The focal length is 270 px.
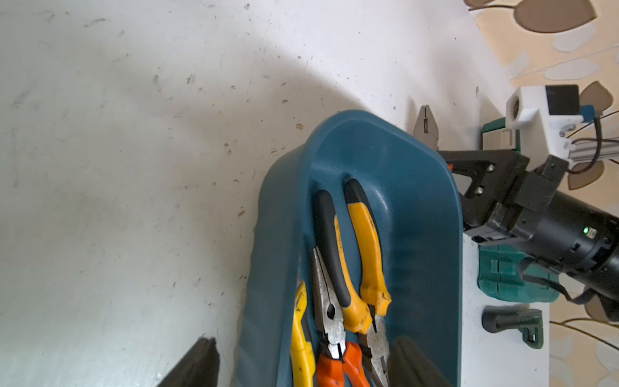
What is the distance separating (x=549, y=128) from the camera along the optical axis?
9.45 inches

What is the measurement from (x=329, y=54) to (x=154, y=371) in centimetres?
23.8

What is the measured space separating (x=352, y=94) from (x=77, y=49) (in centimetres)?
19.1

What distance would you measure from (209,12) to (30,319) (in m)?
0.17

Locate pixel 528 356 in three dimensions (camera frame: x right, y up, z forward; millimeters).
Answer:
(402, -282, 500)

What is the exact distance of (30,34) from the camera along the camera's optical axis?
4.64 inches

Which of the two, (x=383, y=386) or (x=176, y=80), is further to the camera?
(x=383, y=386)

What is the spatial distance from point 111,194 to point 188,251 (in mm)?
46

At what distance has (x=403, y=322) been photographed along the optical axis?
230mm

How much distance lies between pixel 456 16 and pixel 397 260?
14.13 inches

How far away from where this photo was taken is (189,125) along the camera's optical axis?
0.16m

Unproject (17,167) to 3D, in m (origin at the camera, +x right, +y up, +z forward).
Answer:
(-0.122, 0.010, 0.112)

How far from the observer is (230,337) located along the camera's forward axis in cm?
16.2

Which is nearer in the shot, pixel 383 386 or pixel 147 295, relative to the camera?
pixel 147 295

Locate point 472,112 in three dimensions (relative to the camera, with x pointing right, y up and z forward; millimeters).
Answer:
(243, 112, 409)

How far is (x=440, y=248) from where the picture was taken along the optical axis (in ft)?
0.73

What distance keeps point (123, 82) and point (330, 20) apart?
0.17 metres

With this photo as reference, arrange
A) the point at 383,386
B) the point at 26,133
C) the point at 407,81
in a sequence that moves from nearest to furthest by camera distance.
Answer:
the point at 26,133
the point at 383,386
the point at 407,81

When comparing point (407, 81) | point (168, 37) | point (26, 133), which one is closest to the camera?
point (26, 133)

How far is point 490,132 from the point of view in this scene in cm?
40.2

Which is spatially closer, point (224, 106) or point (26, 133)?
point (26, 133)

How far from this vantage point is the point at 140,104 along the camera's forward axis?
0.14 metres

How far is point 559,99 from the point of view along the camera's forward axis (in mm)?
247
